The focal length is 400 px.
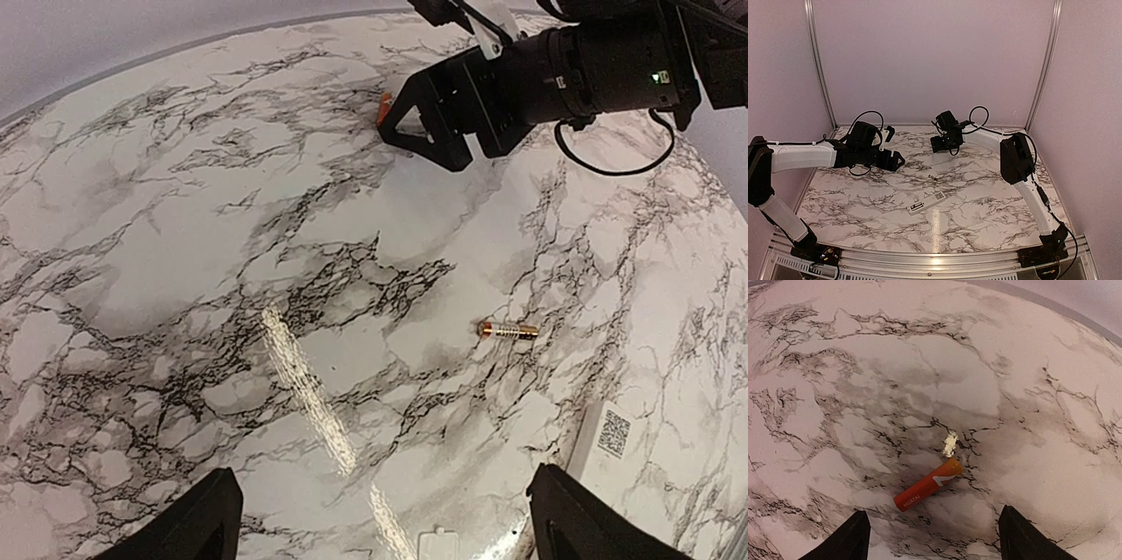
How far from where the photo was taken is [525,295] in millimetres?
278

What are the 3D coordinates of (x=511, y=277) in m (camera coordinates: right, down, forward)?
(0.096, -0.008, 0.281)

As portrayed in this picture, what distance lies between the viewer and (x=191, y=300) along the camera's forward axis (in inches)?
8.83

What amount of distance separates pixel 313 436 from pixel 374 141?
0.742ft

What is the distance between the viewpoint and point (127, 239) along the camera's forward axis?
229 millimetres

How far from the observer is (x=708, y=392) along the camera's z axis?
0.940 feet

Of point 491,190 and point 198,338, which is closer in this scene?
point 198,338

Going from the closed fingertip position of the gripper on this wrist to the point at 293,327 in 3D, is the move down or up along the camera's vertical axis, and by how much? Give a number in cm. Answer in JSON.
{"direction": "up", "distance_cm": 3.0}

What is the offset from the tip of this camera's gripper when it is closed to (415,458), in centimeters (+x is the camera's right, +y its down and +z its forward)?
(1.9, 4.7, 12.3)

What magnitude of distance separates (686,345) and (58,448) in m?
0.509

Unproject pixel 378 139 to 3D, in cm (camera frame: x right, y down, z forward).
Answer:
(-0.1, -12.2, 30.8)

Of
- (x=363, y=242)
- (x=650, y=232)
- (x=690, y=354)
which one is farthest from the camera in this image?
(x=650, y=232)

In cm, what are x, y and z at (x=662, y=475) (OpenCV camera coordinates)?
(23.1, 15.4, 24.2)

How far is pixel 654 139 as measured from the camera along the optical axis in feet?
1.443

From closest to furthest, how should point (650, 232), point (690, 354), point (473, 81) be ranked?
1. point (473, 81)
2. point (690, 354)
3. point (650, 232)

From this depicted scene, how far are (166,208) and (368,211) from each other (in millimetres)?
144

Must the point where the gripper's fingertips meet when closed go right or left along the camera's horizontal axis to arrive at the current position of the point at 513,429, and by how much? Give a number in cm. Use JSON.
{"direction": "right", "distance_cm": 8.5}

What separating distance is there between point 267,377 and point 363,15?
41.6cm

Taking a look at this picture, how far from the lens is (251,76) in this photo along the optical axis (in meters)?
0.312

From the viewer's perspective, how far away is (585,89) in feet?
0.578

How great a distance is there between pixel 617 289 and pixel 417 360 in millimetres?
198

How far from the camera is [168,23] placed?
306mm

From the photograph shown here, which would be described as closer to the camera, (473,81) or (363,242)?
(473,81)

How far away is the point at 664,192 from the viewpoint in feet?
1.281

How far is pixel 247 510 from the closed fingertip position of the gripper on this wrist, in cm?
13.6

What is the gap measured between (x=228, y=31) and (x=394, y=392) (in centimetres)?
39.5
